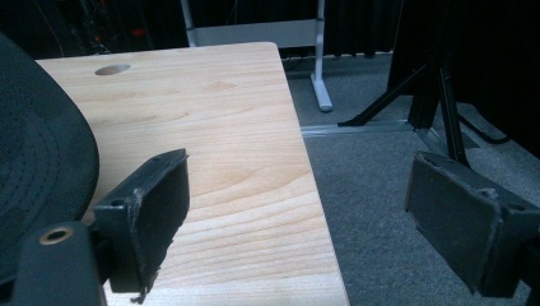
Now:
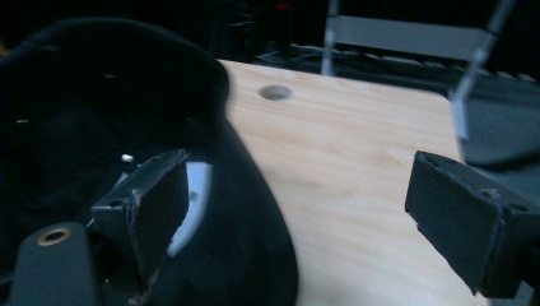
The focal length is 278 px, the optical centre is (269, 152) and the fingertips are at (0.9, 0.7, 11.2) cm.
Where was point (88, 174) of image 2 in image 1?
out of view
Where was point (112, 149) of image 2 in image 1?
out of view
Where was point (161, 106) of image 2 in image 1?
out of view
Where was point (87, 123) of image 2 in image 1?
out of view
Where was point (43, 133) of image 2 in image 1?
out of view
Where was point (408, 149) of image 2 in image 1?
[242, 75]
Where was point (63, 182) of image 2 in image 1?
out of view
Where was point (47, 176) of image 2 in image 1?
out of view
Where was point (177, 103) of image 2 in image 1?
out of view
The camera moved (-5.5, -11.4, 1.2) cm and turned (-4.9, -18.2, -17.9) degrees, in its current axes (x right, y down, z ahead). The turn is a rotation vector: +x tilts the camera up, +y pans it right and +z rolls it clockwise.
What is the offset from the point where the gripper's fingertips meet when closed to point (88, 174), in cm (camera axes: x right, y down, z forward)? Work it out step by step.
Same point in image 1: out of view, so can't triangulate
Depth by eye ≈ 24.4 cm
Right of the camera ≈ -16.1 cm
Down from the camera ≈ 1.9 cm
Offset = (right, down, depth) − fingertips = (-16.1, 1.9, 24.4) − (0.9, 0.7, 11.2) = (-17.0, 1.2, 13.2) cm
Between the fingers? no
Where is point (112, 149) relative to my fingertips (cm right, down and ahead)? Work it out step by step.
Same point in image 1: out of view, so can't triangulate
Depth by eye ≈ 24.9 cm
Right of the camera = (x − centre x) × depth ÷ focal length = (112 − 269) × 24.9 ÷ 278 = -14.1 cm
Down from the camera = (y − centre y) × depth ÷ focal length = (149 − 152) × 24.9 ÷ 278 = -0.3 cm
Offset = (right, down, depth) − fingertips = (-14.1, -0.3, 24.9) − (0.9, 0.7, 11.2) = (-15.0, -1.0, 13.7) cm
Between the fingers? no
